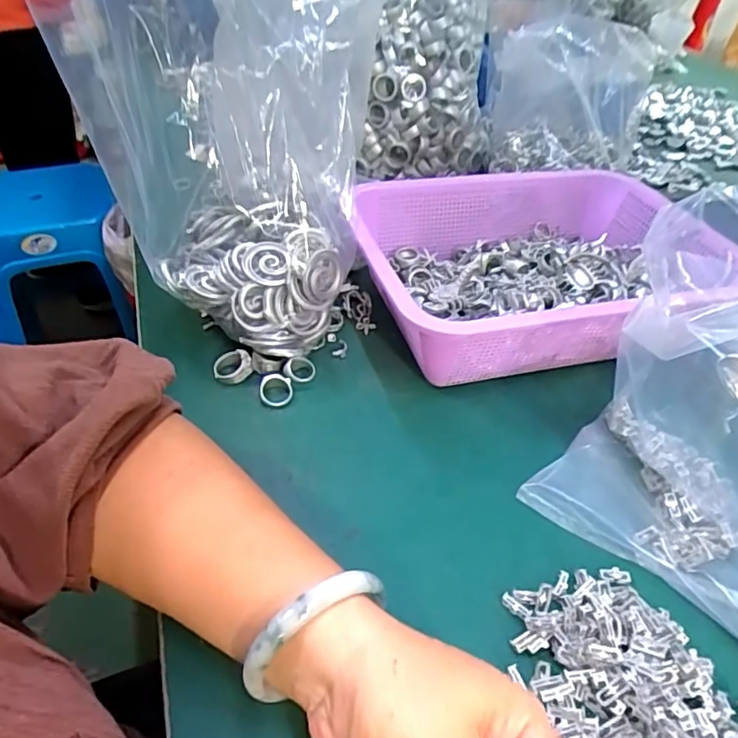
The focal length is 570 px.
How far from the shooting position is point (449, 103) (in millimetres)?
587

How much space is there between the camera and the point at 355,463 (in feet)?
1.233

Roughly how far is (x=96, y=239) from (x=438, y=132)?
762 mm

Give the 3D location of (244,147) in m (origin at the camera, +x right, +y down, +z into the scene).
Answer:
(-0.081, -0.144, 0.372)

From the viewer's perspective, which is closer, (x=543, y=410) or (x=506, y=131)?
(x=543, y=410)

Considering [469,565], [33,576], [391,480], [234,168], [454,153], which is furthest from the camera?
[454,153]

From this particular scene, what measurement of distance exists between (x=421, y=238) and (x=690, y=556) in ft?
1.135

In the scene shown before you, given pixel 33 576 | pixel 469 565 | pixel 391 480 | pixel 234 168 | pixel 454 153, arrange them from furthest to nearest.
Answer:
pixel 454 153 > pixel 234 168 > pixel 391 480 > pixel 469 565 > pixel 33 576

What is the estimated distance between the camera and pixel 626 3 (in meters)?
1.268

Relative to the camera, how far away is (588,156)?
60.5cm

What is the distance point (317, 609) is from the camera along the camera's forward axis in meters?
0.225

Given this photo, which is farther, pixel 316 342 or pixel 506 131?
pixel 506 131

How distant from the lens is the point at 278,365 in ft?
1.409

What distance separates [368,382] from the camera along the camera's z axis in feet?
1.443

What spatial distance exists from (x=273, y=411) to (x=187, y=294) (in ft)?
0.373

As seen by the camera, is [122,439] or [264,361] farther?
[264,361]

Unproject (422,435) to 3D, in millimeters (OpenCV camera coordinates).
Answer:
(37, 46, 397)

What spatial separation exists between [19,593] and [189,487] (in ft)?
0.259

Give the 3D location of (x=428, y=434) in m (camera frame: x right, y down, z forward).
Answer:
(0.041, 0.045, 0.397)

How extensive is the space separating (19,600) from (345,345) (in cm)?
27.8

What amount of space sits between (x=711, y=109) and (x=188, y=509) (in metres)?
1.026

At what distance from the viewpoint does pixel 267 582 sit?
0.240m

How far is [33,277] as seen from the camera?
4.477 ft
